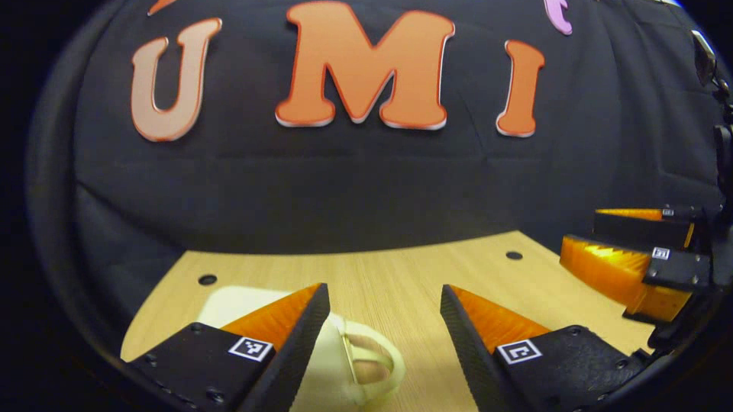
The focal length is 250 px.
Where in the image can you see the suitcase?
[329,394]

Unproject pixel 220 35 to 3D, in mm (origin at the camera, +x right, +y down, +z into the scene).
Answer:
(-339, -405, 333)

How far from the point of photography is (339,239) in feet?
2.190

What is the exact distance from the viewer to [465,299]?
11.9cm

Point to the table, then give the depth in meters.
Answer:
(427,278), 0.605 meters

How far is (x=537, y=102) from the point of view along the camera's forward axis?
0.517 m

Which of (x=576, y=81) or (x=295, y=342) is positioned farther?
(x=576, y=81)

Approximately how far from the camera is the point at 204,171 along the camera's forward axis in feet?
1.650

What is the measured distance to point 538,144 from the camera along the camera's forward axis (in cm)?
57.9

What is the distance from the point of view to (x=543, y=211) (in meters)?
0.710

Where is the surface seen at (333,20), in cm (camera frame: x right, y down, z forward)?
(-8.1, -42.0, 35.7)

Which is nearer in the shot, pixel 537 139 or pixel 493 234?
pixel 537 139

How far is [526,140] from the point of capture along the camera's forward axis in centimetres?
56.8

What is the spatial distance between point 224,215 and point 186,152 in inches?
8.43

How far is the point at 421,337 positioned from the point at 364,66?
25.14 inches

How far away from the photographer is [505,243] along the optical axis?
71.7 cm

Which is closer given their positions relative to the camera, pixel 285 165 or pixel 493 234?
pixel 285 165

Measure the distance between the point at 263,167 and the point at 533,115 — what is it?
73.9 cm

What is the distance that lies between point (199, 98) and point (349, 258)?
2.043 ft
